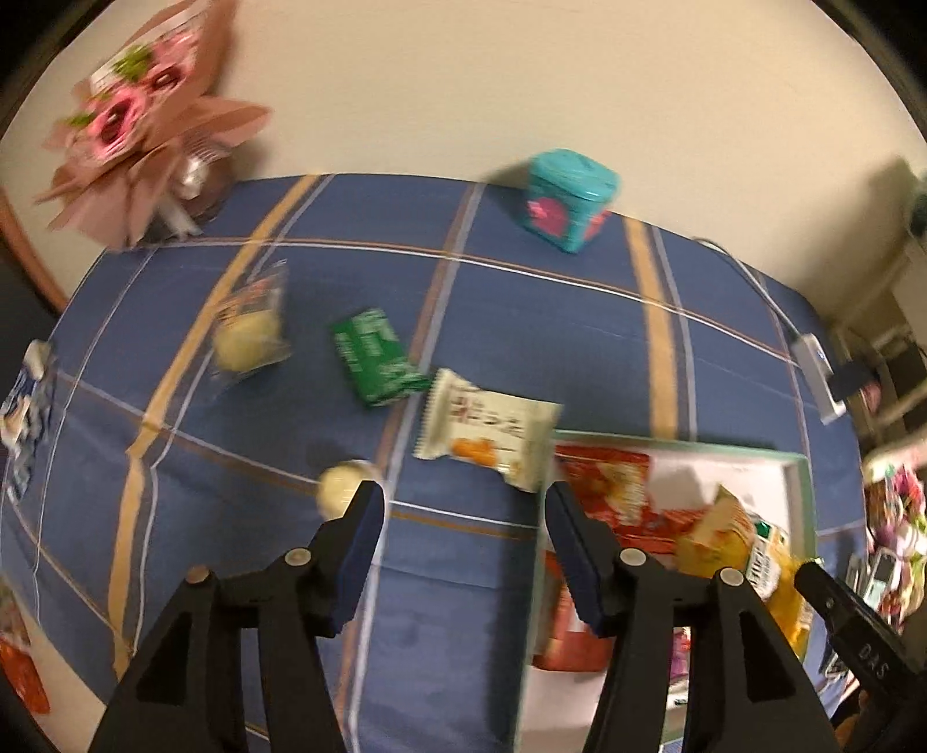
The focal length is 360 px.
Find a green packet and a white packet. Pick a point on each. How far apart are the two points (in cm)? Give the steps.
Green packet: pixel (373, 353), depth ≈ 24.5 cm
White packet: pixel (486, 435), depth ≈ 22.9 cm
Difference across the image ≈ 9.6 cm
Depth difference = 24.5 - 22.9 = 1.6 cm
Distance = √(difference across the image² + depth difference²) = √(9.6² + 1.6²) = 9.7 cm
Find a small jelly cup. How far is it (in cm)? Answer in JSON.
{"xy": [339, 483], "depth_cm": 19.5}
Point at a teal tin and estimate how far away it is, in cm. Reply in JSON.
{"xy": [571, 200], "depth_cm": 28.2}
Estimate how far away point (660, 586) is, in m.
0.061
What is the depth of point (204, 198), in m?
0.327
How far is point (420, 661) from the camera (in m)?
0.179
